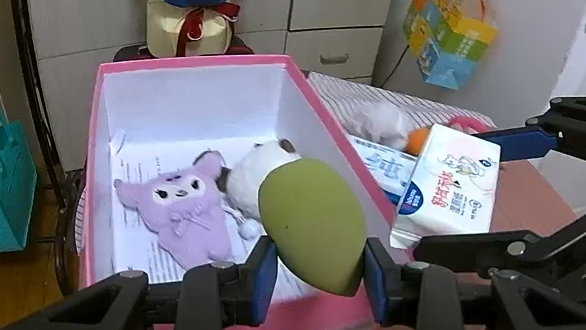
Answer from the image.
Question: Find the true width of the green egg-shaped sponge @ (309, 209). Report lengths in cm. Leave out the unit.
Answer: 3.3

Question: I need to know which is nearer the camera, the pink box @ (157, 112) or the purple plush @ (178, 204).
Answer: purple plush

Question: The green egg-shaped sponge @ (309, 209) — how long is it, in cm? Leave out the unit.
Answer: 5.3

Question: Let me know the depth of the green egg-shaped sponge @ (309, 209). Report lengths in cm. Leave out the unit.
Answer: 14.1

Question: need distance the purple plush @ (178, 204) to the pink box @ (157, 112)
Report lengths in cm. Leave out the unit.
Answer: 12.9

